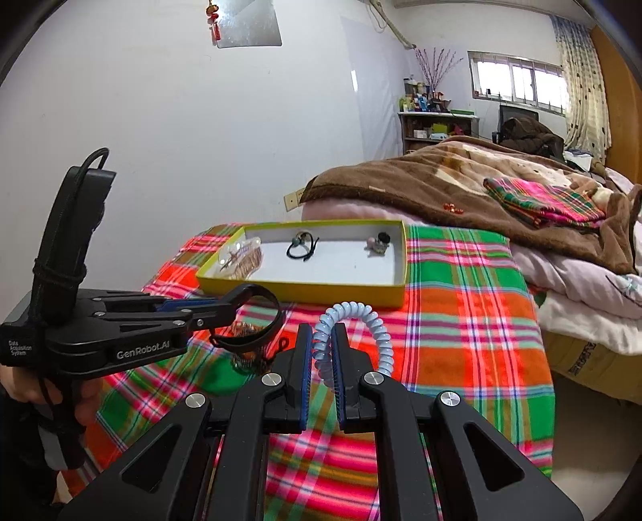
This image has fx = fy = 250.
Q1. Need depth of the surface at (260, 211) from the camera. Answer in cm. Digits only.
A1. 122.2

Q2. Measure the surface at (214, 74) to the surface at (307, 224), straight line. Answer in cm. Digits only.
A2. 98.1

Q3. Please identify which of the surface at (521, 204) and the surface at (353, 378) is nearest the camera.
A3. surface at (353, 378)

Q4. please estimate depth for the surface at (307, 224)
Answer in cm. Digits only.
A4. 39.8

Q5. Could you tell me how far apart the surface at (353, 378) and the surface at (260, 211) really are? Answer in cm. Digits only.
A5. 122.9

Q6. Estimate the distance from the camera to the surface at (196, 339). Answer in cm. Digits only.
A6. 26.1

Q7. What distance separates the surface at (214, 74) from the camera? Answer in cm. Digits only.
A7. 76.9

